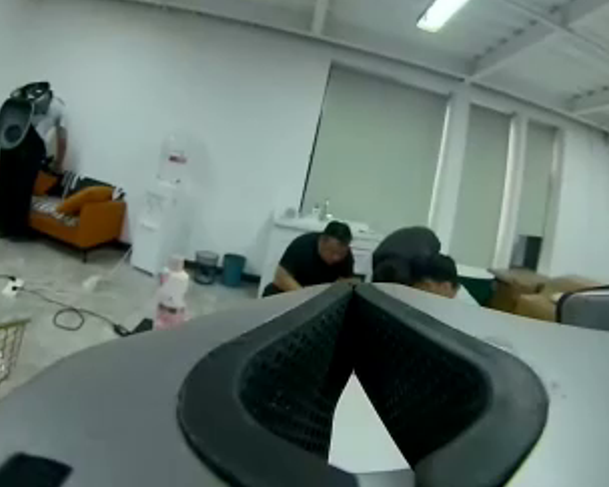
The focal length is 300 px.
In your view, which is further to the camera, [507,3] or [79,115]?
[79,115]

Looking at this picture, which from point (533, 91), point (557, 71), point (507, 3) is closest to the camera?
point (507, 3)

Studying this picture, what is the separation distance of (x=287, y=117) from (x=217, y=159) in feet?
2.760

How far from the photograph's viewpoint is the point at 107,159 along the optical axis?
2880 mm

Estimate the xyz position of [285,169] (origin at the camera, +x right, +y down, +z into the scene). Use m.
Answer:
(-0.203, -0.741, 3.027)

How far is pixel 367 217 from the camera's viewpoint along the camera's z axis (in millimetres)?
3261

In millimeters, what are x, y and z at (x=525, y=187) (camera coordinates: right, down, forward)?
(2848, -550, 3296)

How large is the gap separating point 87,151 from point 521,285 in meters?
4.632

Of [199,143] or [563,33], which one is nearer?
[563,33]

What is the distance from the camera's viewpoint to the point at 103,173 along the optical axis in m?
2.908

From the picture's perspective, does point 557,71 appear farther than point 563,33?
Yes

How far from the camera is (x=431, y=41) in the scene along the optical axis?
244.7 cm

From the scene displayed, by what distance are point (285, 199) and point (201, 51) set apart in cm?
183.3

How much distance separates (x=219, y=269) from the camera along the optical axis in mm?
3134

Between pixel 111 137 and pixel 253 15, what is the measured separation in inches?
78.59

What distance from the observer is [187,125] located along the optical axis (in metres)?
2.859

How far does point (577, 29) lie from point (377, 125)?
2212 mm

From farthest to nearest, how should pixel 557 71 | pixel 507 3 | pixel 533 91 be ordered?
1. pixel 533 91
2. pixel 557 71
3. pixel 507 3

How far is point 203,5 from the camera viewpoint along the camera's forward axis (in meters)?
2.413

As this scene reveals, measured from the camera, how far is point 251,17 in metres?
2.471

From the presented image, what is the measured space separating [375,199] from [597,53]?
2797mm

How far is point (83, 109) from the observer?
8.999 feet

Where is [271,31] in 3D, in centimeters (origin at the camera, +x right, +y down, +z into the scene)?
(-41.7, -222.3, 268.3)
